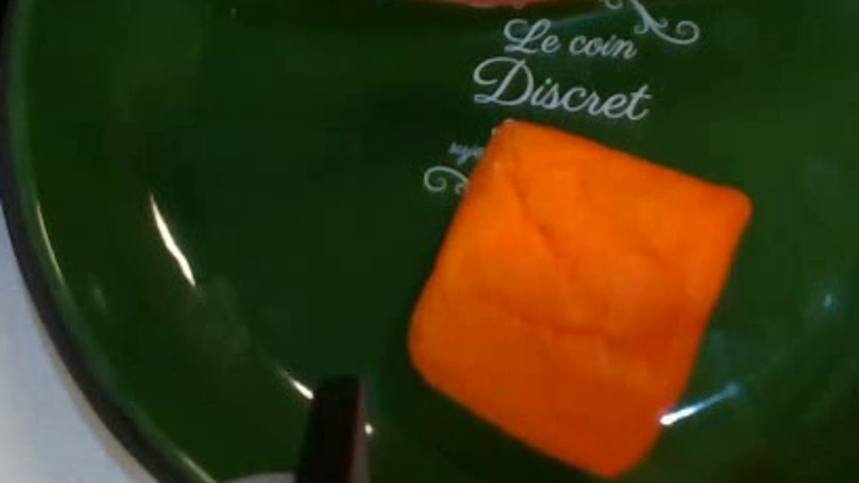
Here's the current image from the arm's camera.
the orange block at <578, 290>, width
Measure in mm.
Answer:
48 millimeters
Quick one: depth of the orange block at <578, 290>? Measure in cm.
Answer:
Estimated at 21.9 centimeters.
